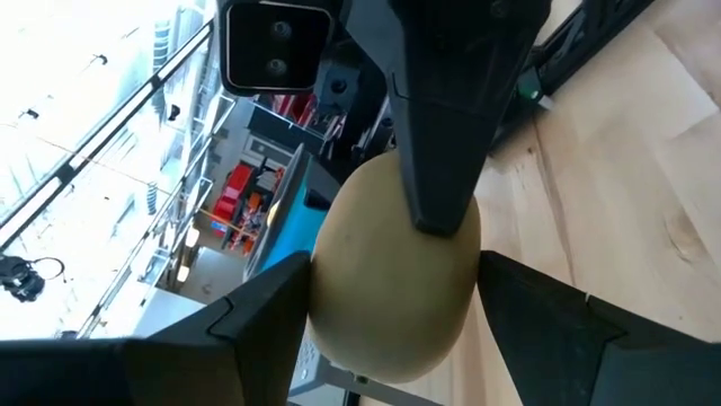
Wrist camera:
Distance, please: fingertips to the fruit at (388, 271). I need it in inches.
0.7 inches
